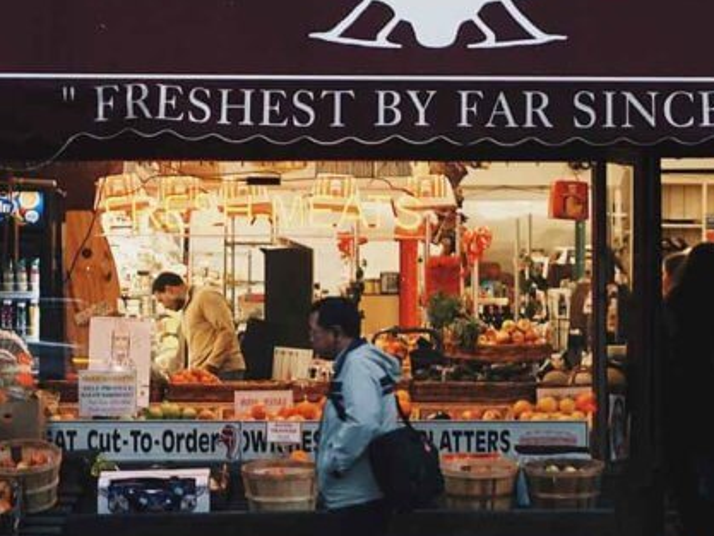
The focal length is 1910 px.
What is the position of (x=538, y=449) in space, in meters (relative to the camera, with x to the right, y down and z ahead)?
(0.95, 0.95, 9.96)

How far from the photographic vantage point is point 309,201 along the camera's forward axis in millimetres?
10408

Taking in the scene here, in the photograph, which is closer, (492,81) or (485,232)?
(492,81)

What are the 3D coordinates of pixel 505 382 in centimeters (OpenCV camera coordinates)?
(80, 62, 1026)

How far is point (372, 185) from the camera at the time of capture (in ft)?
34.1

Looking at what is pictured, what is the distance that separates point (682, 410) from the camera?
447 inches

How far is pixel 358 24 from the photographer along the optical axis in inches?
365

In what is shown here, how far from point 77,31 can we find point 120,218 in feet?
4.45

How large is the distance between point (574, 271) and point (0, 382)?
3.11 meters

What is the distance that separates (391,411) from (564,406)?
6.25 ft

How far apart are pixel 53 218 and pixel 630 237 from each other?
10.1ft

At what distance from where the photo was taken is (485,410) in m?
10.2

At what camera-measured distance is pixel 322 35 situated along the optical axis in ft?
30.3

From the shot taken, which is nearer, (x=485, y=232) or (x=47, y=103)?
(x=47, y=103)

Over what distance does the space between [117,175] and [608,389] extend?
286 cm

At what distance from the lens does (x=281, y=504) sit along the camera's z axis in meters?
9.36

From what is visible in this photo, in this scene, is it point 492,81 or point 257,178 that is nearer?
point 492,81

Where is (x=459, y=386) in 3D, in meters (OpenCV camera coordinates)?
(0.55, 0.63, 10.25)

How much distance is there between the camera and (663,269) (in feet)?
38.5

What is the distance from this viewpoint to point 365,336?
10463 mm

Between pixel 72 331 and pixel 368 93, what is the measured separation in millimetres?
2474
